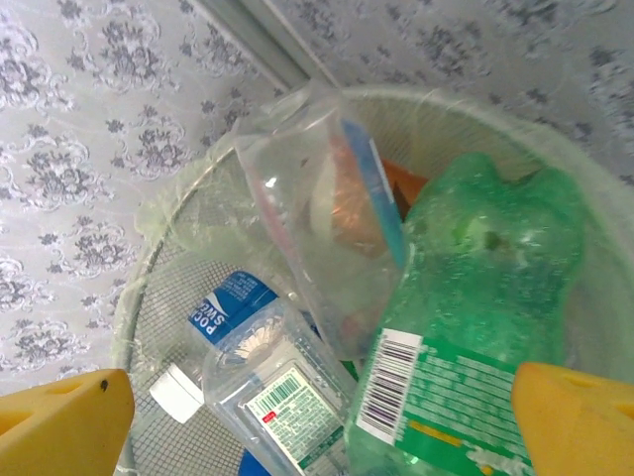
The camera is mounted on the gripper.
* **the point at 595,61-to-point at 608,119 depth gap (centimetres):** 3.1
